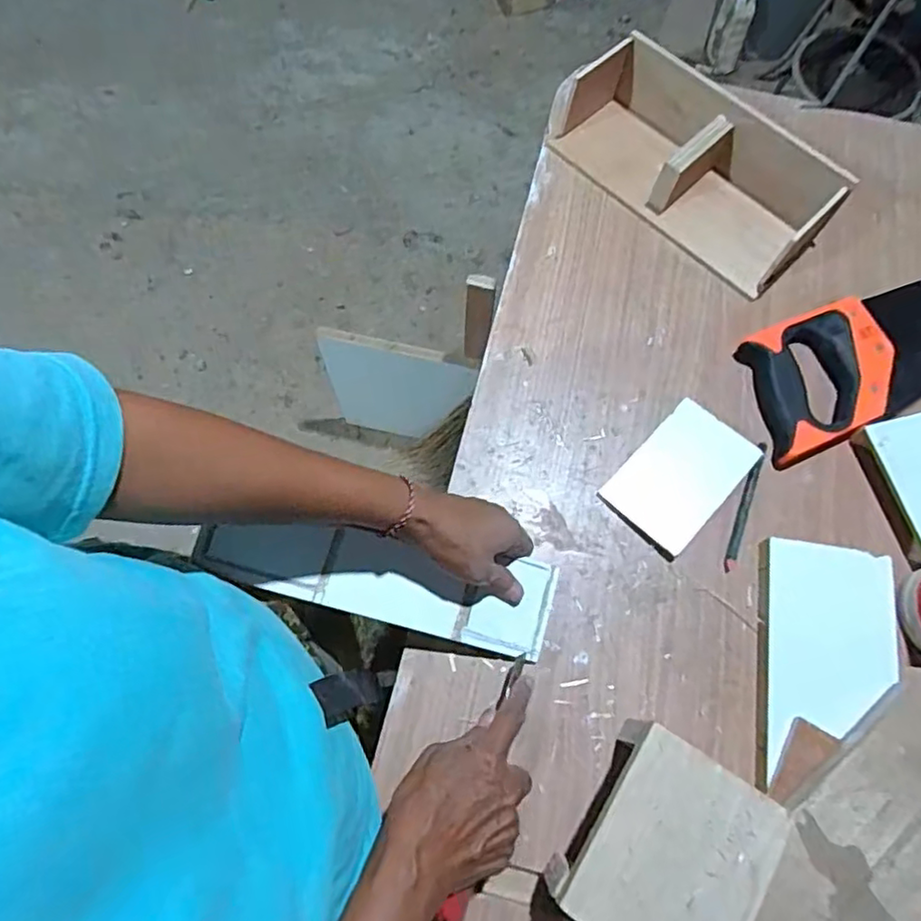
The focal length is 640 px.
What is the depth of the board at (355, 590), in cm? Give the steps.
Edges: (201, 535), (550, 615)
True size across the line of sight ≈ 25.7 cm
Size in pixels = sqrt((550 - 201)^2 + (615 - 535)^2) = 358 px
Distance from the camera = focal length * true size / size in pixels = 640 * 25.7 / 358 = 45.9 cm
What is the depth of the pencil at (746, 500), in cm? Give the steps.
Edges: (763, 443), (725, 573)
True size across the line of sight ≈ 11.1 cm
Size in pixels = sqrt((763 - 725)^2 + (573 - 443)^2) = 135 px
Distance from the camera = focal length * true size / size in pixels = 640 * 11.1 / 135 = 52.6 cm
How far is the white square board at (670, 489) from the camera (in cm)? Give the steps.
Edges: (725, 423), (634, 530)
True size across the line of sight ≈ 11.7 cm
Size in pixels = sqrt((725 - 634)^2 + (530 - 423)^2) = 140 px
Distance from the camera = focal length * true size / size in pixels = 640 * 11.7 / 140 = 53.5 cm
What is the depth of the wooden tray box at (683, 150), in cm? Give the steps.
Edges: (576, 72), (810, 245)
True size across the line of sight ≈ 28.3 cm
Size in pixels = sqrt((810 - 576)^2 + (245 - 72)^2) = 291 px
Distance from the camera = focal length * true size / size in pixels = 640 * 28.3 / 291 = 62.2 cm
